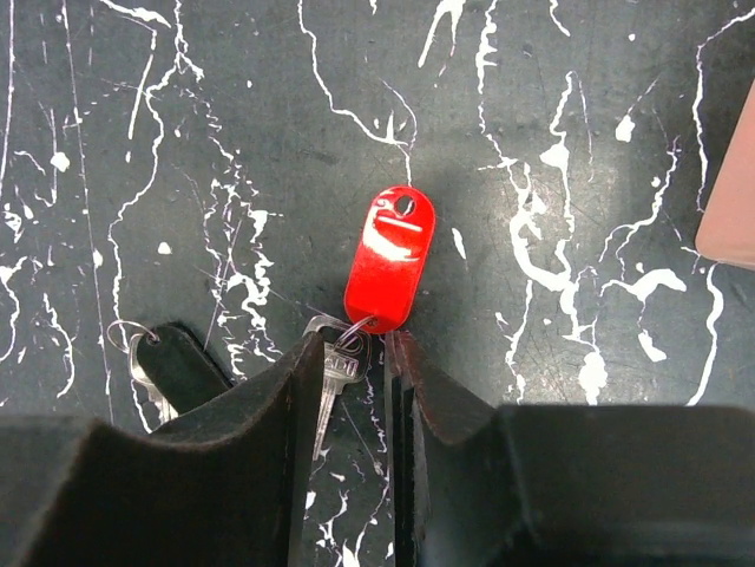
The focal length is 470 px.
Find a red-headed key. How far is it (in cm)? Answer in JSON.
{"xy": [391, 254], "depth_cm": 14.8}
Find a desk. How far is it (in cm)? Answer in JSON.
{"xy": [614, 108], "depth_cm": 13.7}
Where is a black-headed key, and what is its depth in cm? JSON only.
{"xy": [177, 364], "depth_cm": 16.3}
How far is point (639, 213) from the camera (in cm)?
14.1
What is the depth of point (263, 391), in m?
0.091
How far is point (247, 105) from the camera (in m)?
0.152
